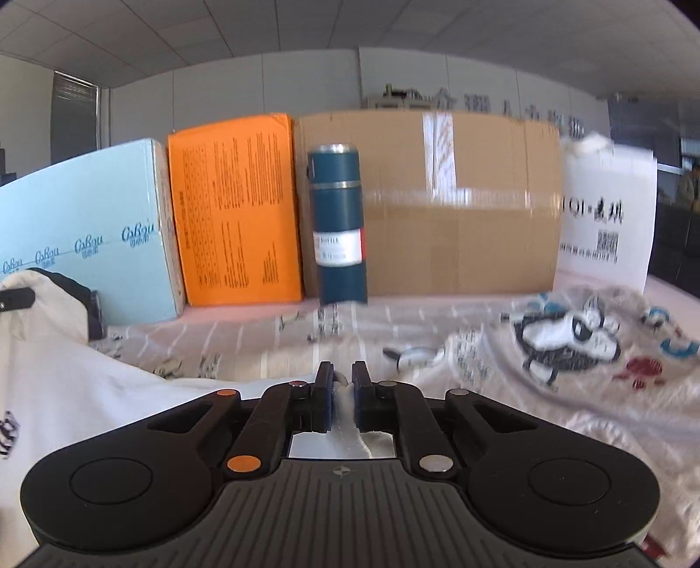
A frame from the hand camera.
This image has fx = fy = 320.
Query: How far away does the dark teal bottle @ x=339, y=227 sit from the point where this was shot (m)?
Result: I'd say 0.384 m.
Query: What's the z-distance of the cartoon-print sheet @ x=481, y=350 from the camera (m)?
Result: Its depth is about 0.302 m.
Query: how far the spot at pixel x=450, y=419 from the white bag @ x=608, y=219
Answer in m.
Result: Estimated: 0.587 m.
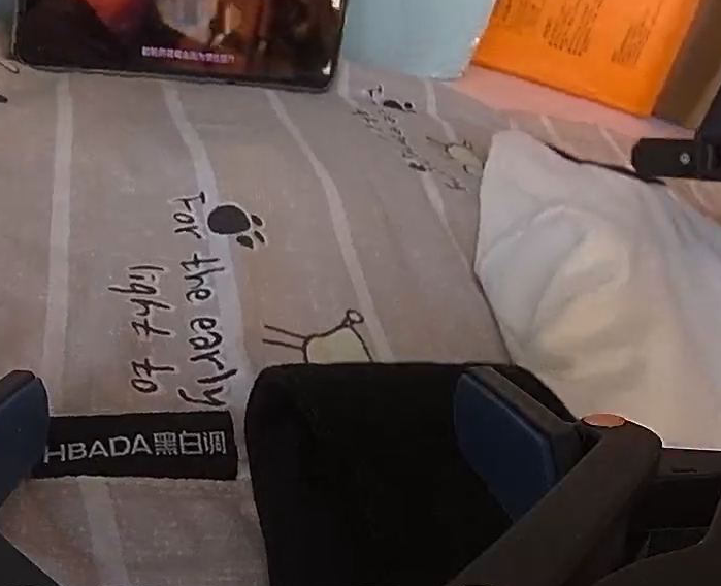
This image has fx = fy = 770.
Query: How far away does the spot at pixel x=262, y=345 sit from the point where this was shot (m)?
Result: I'd say 0.198 m.
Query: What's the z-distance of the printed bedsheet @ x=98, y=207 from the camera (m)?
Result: Its depth is about 0.214 m.
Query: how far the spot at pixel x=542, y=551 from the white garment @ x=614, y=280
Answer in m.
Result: Estimated: 0.187 m.
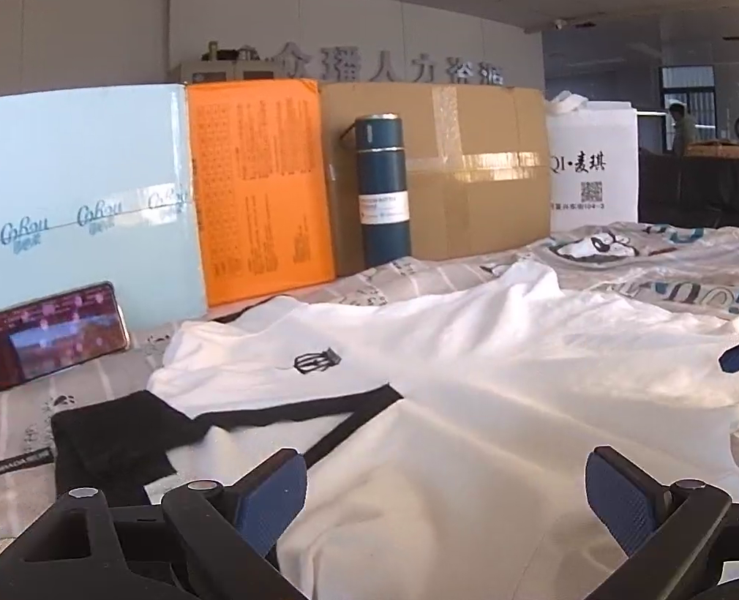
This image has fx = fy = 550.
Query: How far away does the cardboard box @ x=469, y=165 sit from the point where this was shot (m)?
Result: I'd say 0.836 m.
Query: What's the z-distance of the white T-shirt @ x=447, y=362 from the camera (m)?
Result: Its depth is about 0.356 m.
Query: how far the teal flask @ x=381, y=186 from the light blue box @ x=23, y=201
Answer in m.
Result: Estimated: 0.436 m.
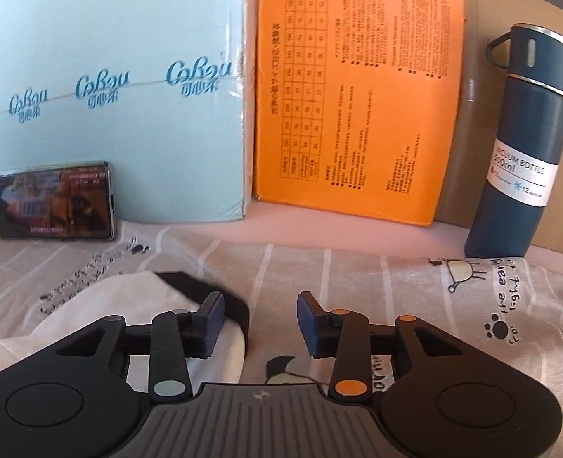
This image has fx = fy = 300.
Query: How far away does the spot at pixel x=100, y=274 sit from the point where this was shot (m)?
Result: I'd say 0.207 m.
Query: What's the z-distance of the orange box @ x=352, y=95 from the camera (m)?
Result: Its depth is about 0.261 m.
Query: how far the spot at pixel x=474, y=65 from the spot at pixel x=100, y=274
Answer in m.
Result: Estimated: 0.371 m.
